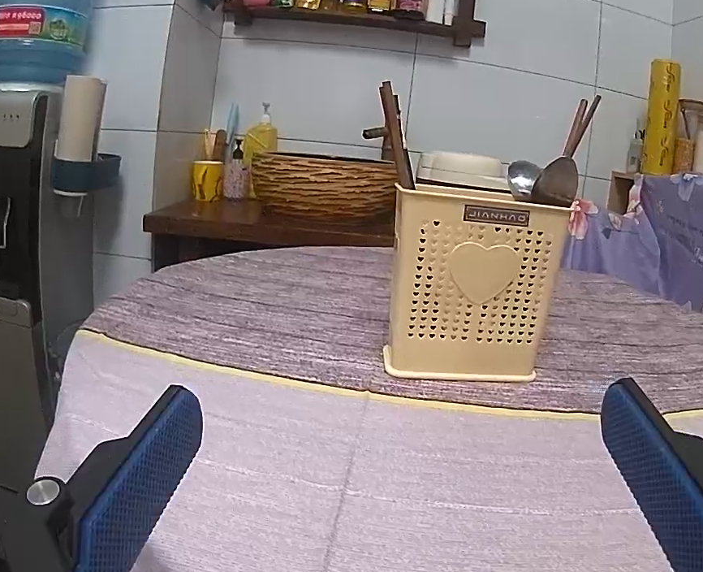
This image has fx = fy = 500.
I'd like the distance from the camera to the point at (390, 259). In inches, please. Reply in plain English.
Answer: Relative to the camera, the point at (390, 259) sits at a depth of 31.5 inches.
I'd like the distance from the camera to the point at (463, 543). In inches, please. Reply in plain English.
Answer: Relative to the camera, the point at (463, 543) sits at a depth of 8.8 inches.
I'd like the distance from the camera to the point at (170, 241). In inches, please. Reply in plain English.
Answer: Relative to the camera, the point at (170, 241) sits at a depth of 44.7 inches.
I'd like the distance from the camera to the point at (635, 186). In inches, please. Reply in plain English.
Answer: Relative to the camera, the point at (635, 186) sits at a depth of 48.4 inches.
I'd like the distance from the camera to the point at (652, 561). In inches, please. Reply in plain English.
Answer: Relative to the camera, the point at (652, 561) sits at a depth of 7.7 inches.
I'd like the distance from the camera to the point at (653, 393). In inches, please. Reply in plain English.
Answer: Relative to the camera, the point at (653, 393) sits at a depth of 15.0 inches.
